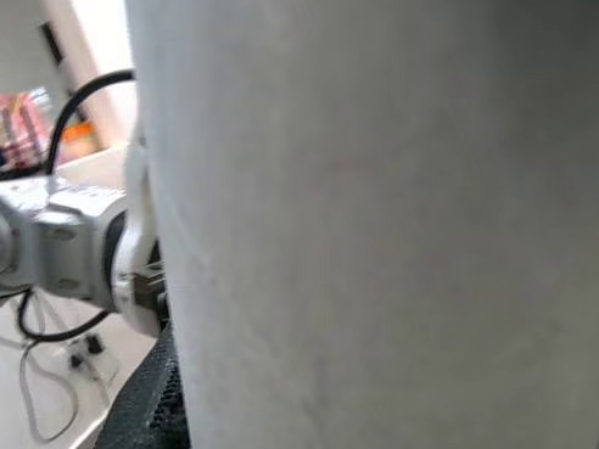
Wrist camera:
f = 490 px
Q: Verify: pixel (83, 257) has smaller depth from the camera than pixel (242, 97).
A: no
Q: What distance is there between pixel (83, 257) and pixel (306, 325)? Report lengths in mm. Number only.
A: 197
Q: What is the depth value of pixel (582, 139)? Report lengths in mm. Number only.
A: 43
